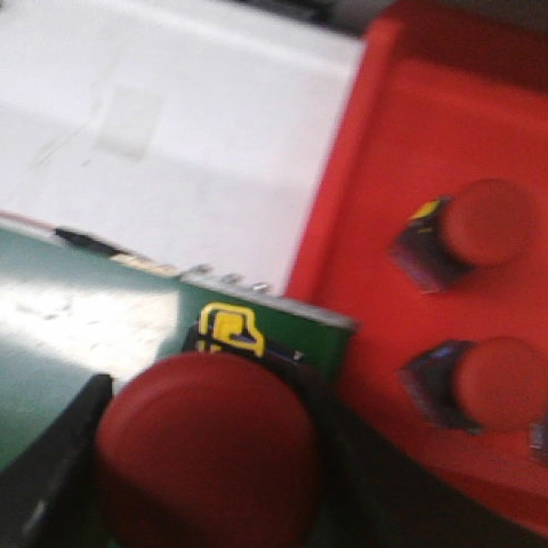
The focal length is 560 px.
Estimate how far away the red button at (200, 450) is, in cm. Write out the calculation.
Actual size ~ 3.3 cm
Opposite edges: (97, 450), (317, 450)
Size in the image = 317 - 97 = 220 px
Distance from the camera = focal length * actual size / size in the image = 560 * 3.3 / 220 = 8.4 cm
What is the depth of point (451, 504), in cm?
6.7
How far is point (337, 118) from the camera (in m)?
0.323
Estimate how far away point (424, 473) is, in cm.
7.5
